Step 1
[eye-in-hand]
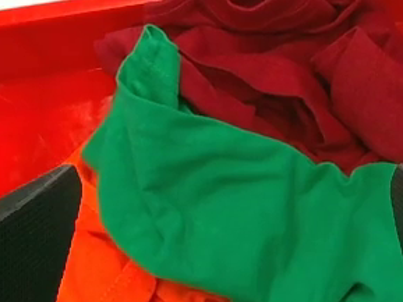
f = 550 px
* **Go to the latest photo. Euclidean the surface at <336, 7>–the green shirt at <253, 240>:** 16.1 cm.
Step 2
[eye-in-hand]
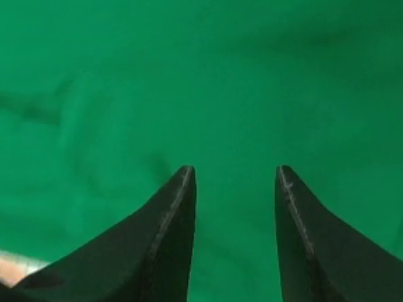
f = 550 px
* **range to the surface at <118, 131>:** 27.8 cm.
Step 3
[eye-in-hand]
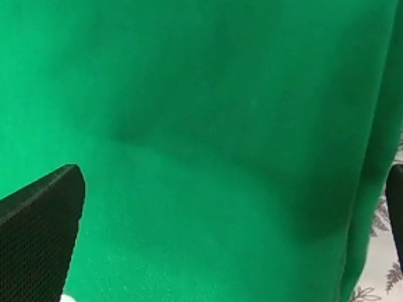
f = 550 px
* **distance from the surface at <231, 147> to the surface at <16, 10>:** 7.6 cm.
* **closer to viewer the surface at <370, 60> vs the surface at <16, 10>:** The surface at <370, 60>.
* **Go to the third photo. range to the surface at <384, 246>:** 18.1 cm.
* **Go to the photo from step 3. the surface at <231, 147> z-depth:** 15.1 cm.
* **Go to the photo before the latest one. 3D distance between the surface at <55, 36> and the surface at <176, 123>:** 7.5 cm.
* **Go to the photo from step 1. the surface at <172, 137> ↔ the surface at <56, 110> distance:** 15.9 cm.
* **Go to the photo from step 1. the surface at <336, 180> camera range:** 32.2 cm.
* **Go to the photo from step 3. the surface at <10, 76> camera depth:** 18.0 cm.
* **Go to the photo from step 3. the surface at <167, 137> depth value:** 15.8 cm.
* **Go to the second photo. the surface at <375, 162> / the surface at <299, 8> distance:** 7.4 cm.
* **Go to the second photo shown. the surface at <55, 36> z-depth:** 27.4 cm.
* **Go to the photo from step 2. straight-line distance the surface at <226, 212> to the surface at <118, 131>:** 6.7 cm.
